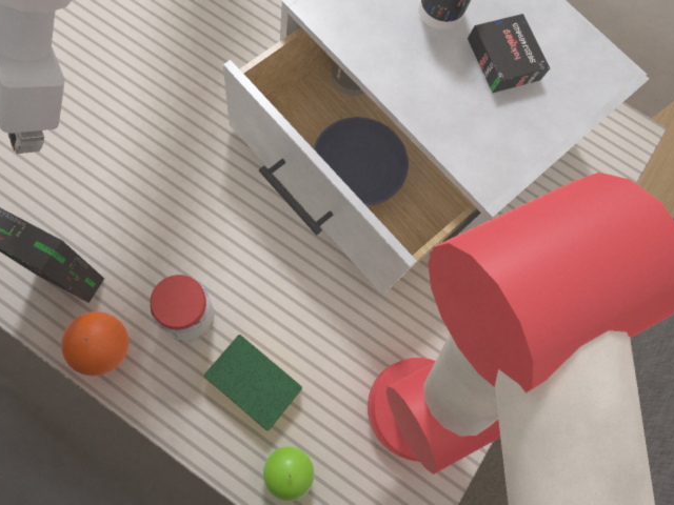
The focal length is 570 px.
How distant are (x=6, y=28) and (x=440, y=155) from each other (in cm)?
46.2

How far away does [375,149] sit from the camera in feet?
2.802

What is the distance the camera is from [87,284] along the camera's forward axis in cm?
72.4

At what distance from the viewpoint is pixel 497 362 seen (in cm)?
34.1

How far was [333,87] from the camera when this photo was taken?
88.2 cm

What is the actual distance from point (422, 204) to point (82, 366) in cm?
51.1

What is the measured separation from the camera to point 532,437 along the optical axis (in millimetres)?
320

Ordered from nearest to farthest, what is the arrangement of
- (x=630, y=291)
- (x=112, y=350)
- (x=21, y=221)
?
1. (x=630, y=291)
2. (x=21, y=221)
3. (x=112, y=350)

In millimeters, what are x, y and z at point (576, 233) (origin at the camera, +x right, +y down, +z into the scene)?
(129, -11, 317)

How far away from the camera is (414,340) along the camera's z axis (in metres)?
0.803

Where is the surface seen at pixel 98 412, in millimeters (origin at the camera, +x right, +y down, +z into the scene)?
(-443, 298, 1034)

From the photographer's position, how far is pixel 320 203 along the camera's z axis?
0.752 metres

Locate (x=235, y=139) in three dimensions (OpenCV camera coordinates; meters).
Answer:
(-0.154, -0.171, 0.854)

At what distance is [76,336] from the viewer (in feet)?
2.214

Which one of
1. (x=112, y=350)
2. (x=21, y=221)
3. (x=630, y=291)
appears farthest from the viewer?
(x=112, y=350)

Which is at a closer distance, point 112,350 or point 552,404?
point 552,404

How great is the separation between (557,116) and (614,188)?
1.384 ft

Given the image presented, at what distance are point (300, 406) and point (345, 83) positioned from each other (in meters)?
0.473

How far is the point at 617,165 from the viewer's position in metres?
0.924

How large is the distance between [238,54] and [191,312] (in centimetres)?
44.9

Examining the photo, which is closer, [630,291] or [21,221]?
[630,291]

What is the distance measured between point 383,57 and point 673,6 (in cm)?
52.0
